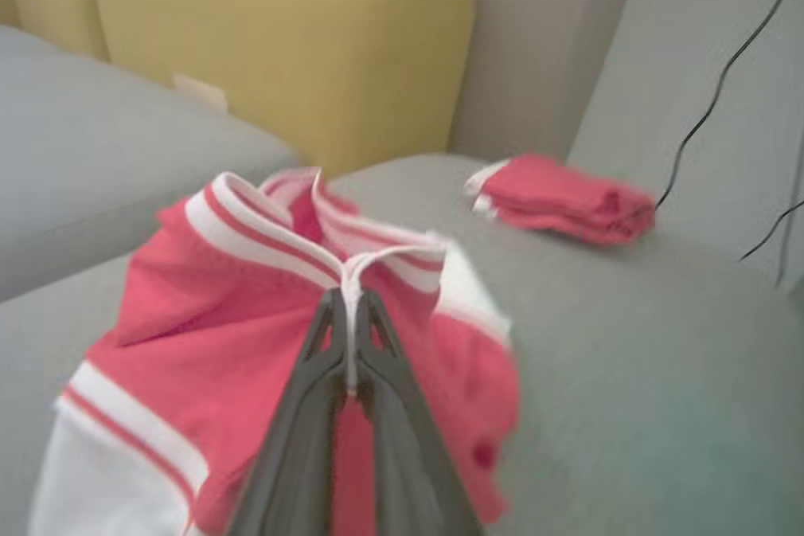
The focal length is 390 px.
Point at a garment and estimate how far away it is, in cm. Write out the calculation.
Position in the image: (535, 194)
Edge pixels: (472, 177), (653, 222)
Apparent size = sqrt((653 - 472)^2 + (222 - 177)^2) = 187 px
Actual size ≈ 19.3 cm
Depth = focal length * actual size / apparent size = 390 * 19.3 / 187 = 40.3 cm
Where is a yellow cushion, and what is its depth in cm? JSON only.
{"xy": [329, 41], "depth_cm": 59.0}
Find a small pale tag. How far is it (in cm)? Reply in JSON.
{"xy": [185, 80], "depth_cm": 93.6}
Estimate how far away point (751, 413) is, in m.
0.240
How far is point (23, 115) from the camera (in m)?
0.603
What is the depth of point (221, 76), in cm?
81.9
